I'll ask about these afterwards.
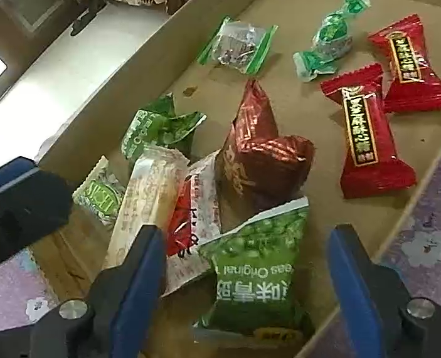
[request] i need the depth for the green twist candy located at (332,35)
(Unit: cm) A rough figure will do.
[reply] 20
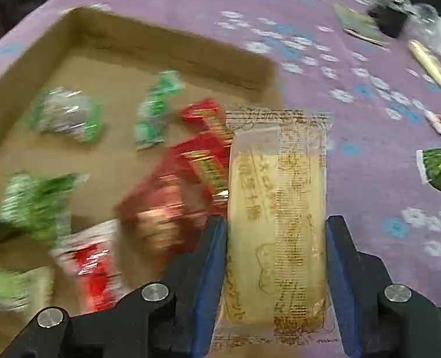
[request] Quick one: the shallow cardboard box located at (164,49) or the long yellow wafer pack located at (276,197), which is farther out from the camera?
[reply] shallow cardboard box
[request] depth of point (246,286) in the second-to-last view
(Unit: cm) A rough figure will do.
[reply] 14
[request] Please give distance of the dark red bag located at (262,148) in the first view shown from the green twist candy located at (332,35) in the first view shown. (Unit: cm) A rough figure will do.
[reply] 9
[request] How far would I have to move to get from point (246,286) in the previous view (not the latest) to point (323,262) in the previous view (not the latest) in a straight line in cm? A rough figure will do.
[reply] 4
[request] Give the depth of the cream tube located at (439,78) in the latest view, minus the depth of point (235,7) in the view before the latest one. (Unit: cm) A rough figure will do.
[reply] 20
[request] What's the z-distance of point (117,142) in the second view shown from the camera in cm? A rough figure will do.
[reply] 25
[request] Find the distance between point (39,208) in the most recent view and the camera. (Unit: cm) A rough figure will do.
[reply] 17
